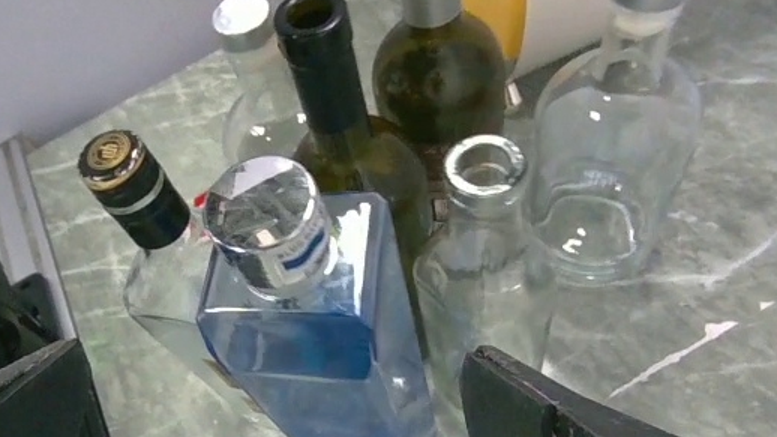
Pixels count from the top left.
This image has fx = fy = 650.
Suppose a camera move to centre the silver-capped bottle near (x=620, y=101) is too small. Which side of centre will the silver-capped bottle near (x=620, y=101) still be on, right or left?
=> right
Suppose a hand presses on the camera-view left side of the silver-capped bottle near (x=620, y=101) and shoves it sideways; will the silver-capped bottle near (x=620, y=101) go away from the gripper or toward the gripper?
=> away from the gripper
